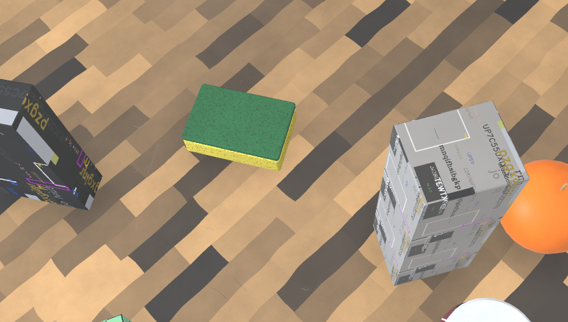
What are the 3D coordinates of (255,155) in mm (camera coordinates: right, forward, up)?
(-27, 595, 5)

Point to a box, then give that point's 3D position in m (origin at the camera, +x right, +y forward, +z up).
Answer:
(41, 151), at (-0.197, 0.503, 0.007)

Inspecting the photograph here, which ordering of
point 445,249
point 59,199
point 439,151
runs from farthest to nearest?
point 59,199, point 445,249, point 439,151

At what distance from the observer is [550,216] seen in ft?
1.661

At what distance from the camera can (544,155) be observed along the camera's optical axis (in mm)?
607

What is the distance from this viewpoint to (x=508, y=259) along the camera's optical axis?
0.563 m

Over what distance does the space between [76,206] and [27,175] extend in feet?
0.221

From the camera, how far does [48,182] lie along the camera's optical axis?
557 millimetres

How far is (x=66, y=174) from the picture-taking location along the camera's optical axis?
55.1 centimetres

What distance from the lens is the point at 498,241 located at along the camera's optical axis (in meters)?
0.571

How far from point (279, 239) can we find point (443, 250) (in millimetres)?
160

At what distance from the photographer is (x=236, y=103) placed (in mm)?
618

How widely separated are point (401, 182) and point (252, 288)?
0.202m

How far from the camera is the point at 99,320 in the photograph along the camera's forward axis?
22.07 inches

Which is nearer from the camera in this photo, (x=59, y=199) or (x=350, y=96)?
(x=59, y=199)

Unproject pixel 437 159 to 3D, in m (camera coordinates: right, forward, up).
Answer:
(0.099, 0.400, 0.001)

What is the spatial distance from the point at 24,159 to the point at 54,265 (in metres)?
0.121

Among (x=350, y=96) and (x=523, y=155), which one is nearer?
(x=523, y=155)

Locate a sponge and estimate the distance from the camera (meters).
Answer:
[240, 127], 0.606 meters
